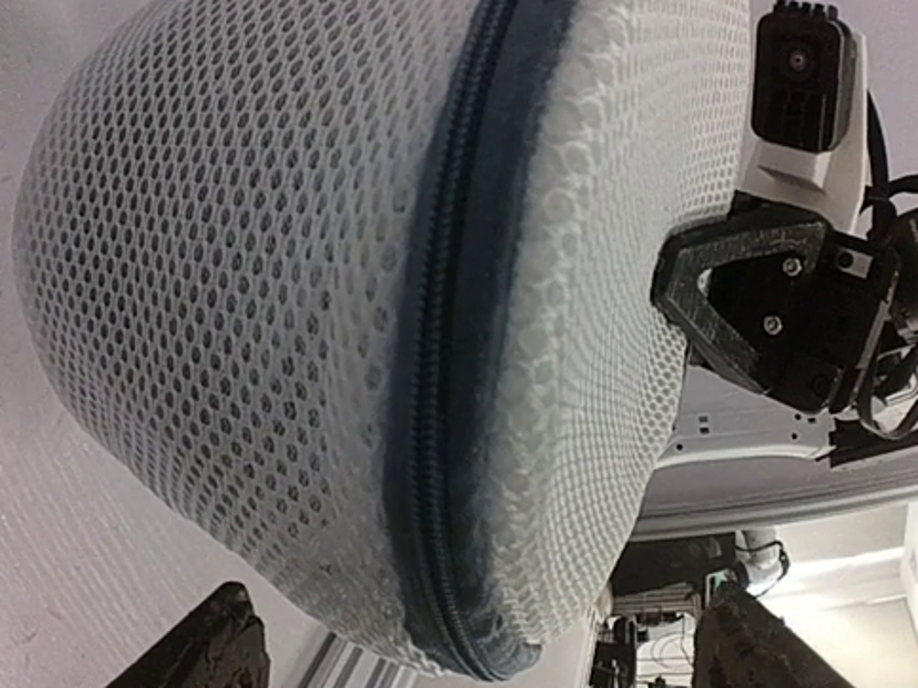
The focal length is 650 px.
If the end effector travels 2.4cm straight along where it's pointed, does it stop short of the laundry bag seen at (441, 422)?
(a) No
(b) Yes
a

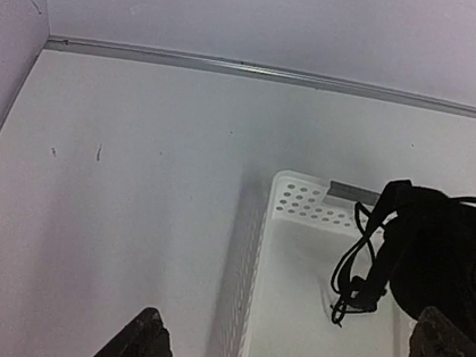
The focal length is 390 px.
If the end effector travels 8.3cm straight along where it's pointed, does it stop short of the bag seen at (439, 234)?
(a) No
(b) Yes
b

